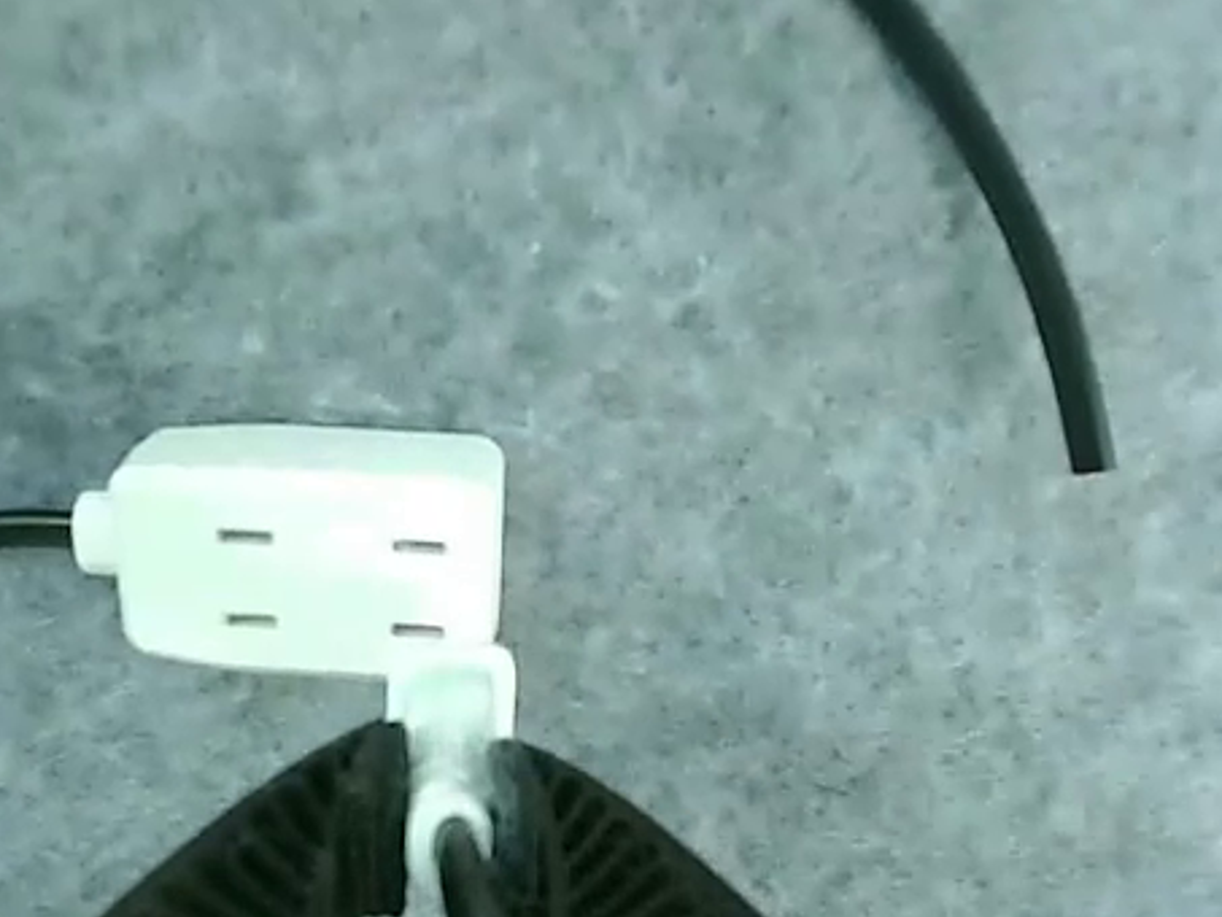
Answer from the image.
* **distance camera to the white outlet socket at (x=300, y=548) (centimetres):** 15.1
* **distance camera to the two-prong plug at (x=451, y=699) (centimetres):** 14.3
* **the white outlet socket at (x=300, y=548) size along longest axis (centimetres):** 5.5
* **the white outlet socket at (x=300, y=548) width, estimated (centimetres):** 3.1
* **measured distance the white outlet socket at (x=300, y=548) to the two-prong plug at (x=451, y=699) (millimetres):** 27
